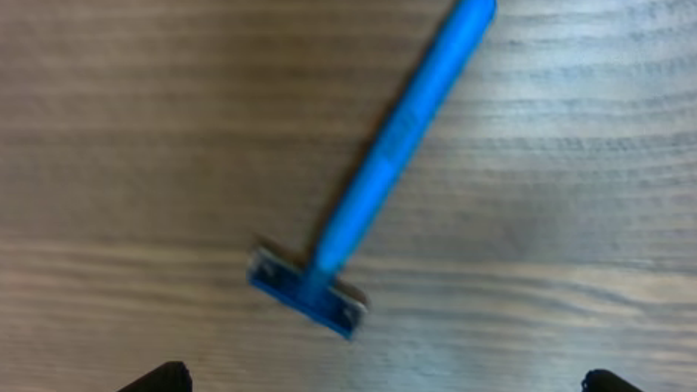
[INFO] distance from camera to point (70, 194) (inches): 7.0
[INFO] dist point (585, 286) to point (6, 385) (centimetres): 23.4
